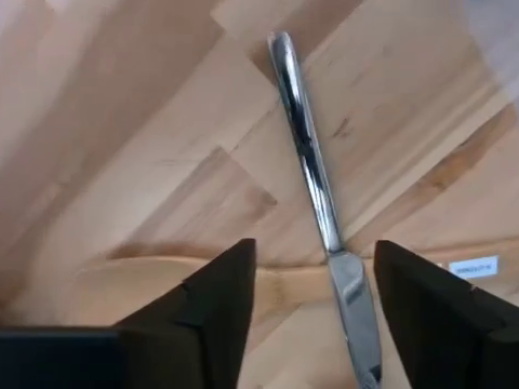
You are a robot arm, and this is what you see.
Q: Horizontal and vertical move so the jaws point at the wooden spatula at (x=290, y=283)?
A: left 0.2 inches, down 2.5 inches
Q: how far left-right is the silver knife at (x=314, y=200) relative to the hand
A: right 0.3 inches
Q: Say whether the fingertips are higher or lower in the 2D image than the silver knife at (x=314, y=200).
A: lower
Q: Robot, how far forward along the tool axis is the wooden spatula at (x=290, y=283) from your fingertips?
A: about 3.2 inches
